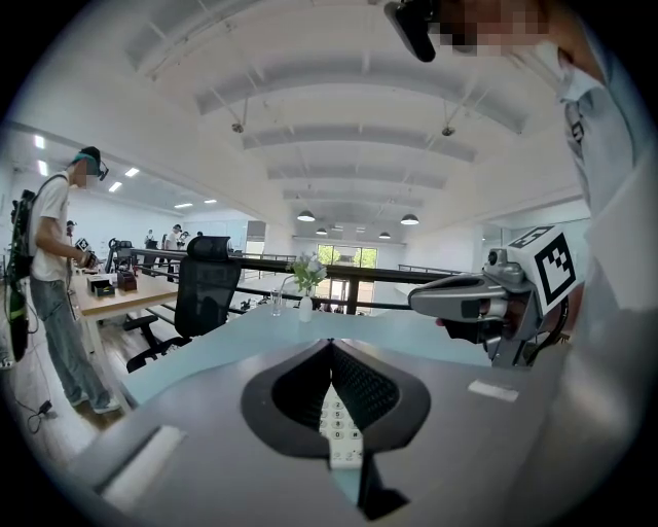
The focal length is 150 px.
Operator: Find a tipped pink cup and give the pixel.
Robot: Can't see any tipped pink cup.
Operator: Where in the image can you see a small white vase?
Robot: (305, 302)
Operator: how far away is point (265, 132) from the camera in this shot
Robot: 268 cm.
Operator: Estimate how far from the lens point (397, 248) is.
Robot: 646 cm.
